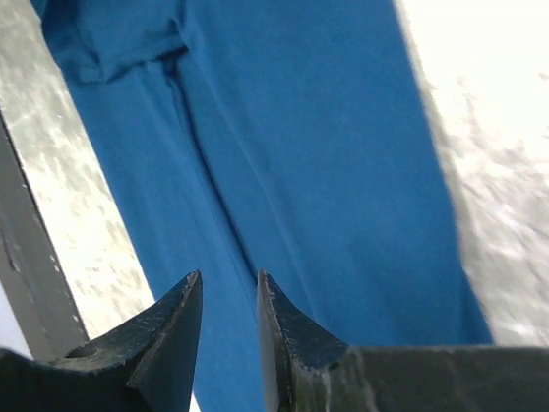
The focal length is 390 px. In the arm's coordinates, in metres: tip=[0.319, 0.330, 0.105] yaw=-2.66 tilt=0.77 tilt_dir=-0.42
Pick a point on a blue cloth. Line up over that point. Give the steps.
Blue cloth: at (257, 128)
Going straight down, the gripper lands at: (311, 229)
Offset right in the image ≈ -0.034 m
Offset up in the image ≈ 0.055 m
Image right, in the arm's axes = (cos(yaw), sin(yaw)) = (cos(-2.66), sin(-2.66)) = (-0.886, -0.463)
Image up, in the arm's axes = (-sin(yaw), cos(yaw)) = (0.463, -0.886)
Move = offset right × image right + offset up × image up = -0.034 × (-0.886, -0.463) + 0.055 × (0.463, -0.886) = (0.056, -0.033) m
New position = tip + move = (0.319, 0.330) + (0.056, -0.033) = (0.375, 0.297) m
Length of the move = √(0.056² + (-0.033)²) = 0.065 m
Already lined up (within 0.02 m)? 0.065 ≥ 0.02, so no
